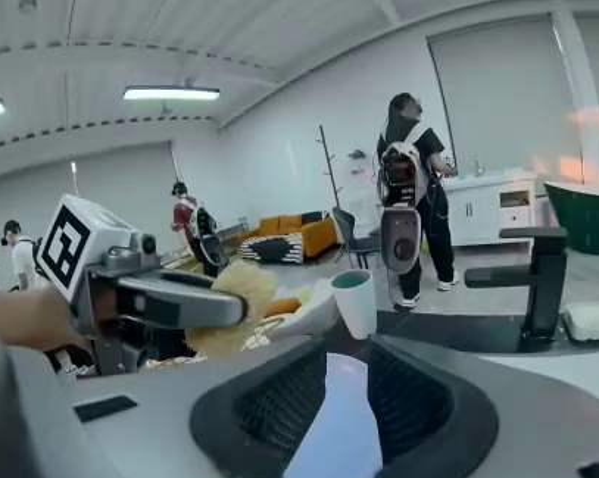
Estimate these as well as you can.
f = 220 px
does the camera sit more than 9m from pixel (x=202, y=166)
Yes or no?
=> no
does the camera sit more than 0.1m from pixel (x=230, y=289)
Yes or no?
=> yes
does the camera sit more than 1.4m from pixel (x=181, y=84)
Yes or no?
=> yes
does the camera sit more than 0.4m from pixel (x=534, y=271)
Yes or no?
=> no
does the camera sit more than 0.6m from pixel (x=455, y=337)
Yes or no?
=> no
does the camera sit more than 2m from pixel (x=278, y=222)
Yes or no?
=> yes
Could you estimate how far pixel (x=465, y=50) is from the camera in metres?
=> Depth: 1.59m.
